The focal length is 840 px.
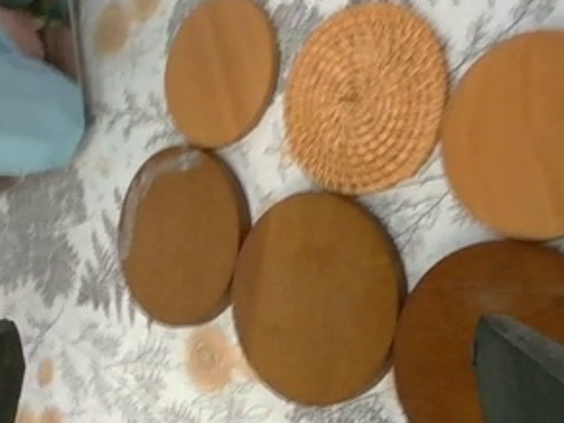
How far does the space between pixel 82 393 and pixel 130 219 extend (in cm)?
13.4

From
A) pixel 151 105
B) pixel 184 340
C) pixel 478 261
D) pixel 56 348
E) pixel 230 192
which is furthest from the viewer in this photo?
pixel 56 348

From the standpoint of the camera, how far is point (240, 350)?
1.556ft

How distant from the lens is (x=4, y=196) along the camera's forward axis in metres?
0.654

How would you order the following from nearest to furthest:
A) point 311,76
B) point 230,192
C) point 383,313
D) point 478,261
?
point 478,261, point 383,313, point 311,76, point 230,192

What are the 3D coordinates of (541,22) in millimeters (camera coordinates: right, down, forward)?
(112, -82, 368)

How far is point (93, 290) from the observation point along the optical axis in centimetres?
56.9

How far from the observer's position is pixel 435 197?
15.65 inches

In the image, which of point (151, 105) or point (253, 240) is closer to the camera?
point (253, 240)

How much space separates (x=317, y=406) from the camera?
42.5cm

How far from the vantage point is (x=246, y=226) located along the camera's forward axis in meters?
0.472

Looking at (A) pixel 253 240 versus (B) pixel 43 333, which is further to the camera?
(B) pixel 43 333

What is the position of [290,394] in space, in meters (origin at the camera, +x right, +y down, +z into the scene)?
(0.004, 0.096, 0.436)

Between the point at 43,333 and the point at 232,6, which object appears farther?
the point at 43,333

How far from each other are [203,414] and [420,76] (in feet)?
0.770

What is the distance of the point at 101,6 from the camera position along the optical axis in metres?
0.583

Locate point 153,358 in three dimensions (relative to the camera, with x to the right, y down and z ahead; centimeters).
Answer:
(-8.2, 9.3, 52.4)

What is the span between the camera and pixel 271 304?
1.466ft

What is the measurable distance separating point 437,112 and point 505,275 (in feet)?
0.274

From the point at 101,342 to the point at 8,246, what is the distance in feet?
0.458

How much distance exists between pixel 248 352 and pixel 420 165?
14.2cm

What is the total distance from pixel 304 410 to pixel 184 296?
4.04 inches

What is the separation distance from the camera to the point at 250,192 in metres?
0.477
